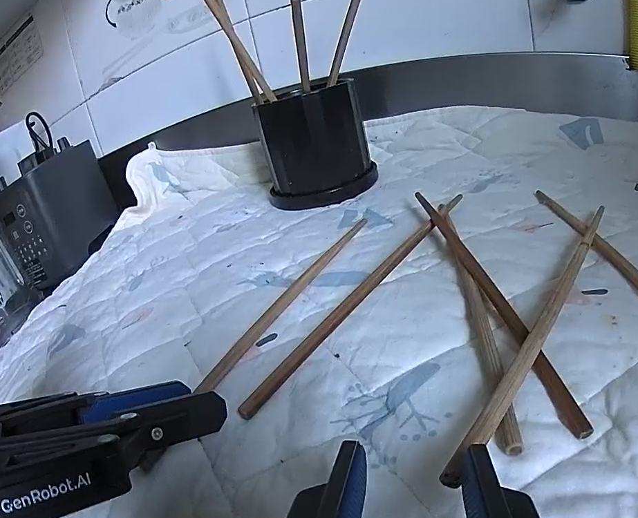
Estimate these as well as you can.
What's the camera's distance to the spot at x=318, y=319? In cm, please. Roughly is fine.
Looks like 24 cm.
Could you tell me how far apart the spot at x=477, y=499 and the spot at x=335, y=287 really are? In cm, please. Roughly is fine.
I get 19 cm.
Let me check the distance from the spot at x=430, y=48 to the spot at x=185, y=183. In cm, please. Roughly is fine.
My estimate is 37 cm.
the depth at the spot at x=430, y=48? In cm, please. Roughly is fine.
45 cm, roughly.
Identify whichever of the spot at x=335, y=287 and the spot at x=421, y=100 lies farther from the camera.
The spot at x=421, y=100 is deeper.
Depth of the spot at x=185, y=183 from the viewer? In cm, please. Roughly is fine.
Roughly 59 cm.
